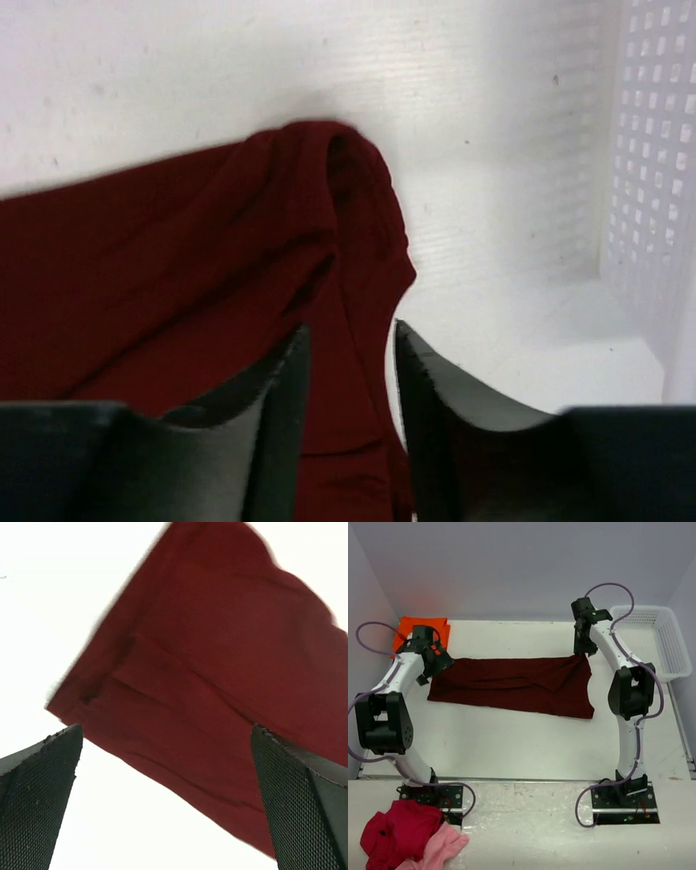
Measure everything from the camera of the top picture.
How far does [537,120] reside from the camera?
8.90 inches

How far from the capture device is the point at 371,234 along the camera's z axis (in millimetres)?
234

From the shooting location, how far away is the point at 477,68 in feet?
0.692

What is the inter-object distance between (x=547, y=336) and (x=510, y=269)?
6.0cm

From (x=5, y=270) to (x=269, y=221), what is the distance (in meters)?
0.133

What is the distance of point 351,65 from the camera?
20.2cm

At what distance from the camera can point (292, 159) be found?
0.691ft

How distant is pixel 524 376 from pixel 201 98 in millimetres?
260

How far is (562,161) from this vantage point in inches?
9.31

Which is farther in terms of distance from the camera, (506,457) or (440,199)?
(440,199)

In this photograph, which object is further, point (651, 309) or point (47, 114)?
point (651, 309)

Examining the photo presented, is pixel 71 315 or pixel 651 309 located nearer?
pixel 71 315

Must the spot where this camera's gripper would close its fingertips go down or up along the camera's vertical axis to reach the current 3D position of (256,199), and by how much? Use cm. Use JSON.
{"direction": "up", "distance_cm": 5.3}

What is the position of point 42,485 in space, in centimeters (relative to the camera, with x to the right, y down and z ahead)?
(-2.3, 1.6, 3.0)

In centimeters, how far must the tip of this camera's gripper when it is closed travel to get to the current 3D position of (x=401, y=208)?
10.2

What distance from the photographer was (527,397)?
300 mm

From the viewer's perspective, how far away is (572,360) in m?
0.292

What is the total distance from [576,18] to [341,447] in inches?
11.15

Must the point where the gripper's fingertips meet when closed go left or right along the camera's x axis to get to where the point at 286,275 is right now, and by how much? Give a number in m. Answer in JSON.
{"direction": "left", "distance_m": 0.037}

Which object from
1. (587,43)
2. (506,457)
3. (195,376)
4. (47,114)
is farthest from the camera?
(195,376)

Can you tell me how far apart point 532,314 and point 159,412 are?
241 millimetres

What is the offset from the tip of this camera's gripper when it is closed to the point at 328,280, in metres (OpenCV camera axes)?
(-0.014, -0.010, 0.092)

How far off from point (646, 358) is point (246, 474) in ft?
1.074

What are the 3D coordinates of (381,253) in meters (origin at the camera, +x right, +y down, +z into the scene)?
(0.014, -0.008, 0.240)

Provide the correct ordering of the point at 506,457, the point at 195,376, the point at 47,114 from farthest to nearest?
1. the point at 195,376
2. the point at 47,114
3. the point at 506,457

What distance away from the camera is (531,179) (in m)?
0.238

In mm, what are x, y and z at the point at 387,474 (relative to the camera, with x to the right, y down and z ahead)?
(22, 146, 301)
